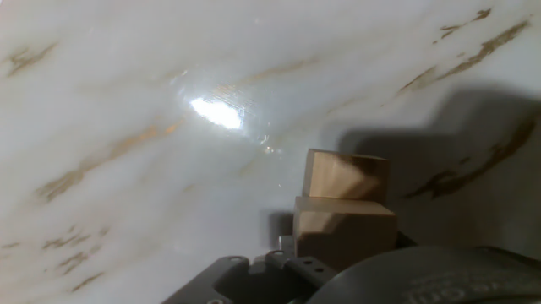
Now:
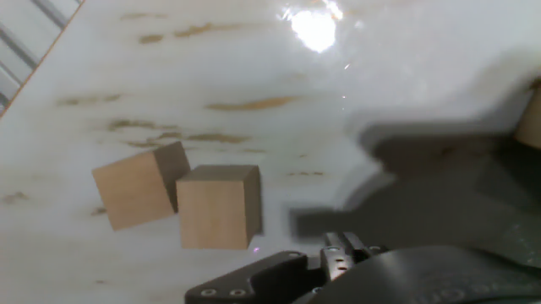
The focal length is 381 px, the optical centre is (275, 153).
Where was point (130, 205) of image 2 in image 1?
out of view
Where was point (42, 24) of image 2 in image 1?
out of view
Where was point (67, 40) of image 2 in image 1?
out of view
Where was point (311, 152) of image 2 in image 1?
out of view
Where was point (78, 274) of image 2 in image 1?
out of view
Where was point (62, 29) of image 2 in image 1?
out of view
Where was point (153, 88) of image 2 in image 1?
out of view
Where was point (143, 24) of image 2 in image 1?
out of view
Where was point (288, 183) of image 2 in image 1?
out of view
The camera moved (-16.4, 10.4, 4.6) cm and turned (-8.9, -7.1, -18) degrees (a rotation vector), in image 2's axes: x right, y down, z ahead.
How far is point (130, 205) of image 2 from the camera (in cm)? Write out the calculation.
Same point in image 1: out of view, so can't triangulate
Depth by eye ≈ 27.3 cm
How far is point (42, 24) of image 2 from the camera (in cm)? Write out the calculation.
Same point in image 1: out of view, so can't triangulate
Depth by eye ≈ 31.3 cm
